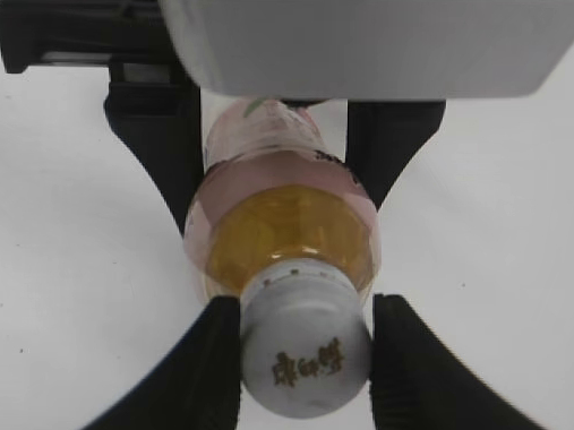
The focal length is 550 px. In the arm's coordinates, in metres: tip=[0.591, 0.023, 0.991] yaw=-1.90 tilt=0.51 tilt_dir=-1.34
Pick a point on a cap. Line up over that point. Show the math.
Cap: pixel (306, 352)
Where the gripper would land: (308, 340)
Gap right in the image ≈ -0.004 m
Gap up in the image ≈ 0.001 m
Image right, in the arm's axes = (cos(yaw), sin(yaw)) = (cos(-1.90), sin(-1.90)) = (-0.323, -0.946)
Image up, in the arm's axes = (-sin(yaw), cos(yaw)) = (0.946, -0.323)
Move = gap right × image right + gap up × image up = -0.004 × (-0.323, -0.946) + 0.001 × (0.946, -0.323) = (0.002, 0.003) m
Goal = tip + move = (0.591, 0.023) + (0.002, 0.003) = (0.593, 0.026) m
Distance to move = √(0.002² + 0.003²) = 0.004 m
Lined up before moving (within 0.02 m)? 0.004 < 0.02, so yes
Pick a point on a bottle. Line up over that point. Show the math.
Bottle: pixel (283, 228)
Where the gripper would land: (308, 340)
Gap right in the image ≈ 0.002 m
Gap up in the image ≈ 0.022 m
Image right, in the arm's axes = (cos(yaw), sin(yaw)) = (cos(-1.90), sin(-1.90)) = (-0.323, -0.946)
Image up, in the arm's axes = (-sin(yaw), cos(yaw)) = (0.946, -0.323)
Move = gap right × image right + gap up × image up = 0.002 × (-0.323, -0.946) + 0.022 × (0.946, -0.323) = (0.020, -0.009) m
Goal = tip + move = (0.591, 0.023) + (0.020, -0.009) = (0.611, 0.014) m
Distance to move = √(0.020² + (-0.009)²) = 0.022 m
Lined up before moving (within 0.02 m)? 0.022 ≥ 0.02, so no
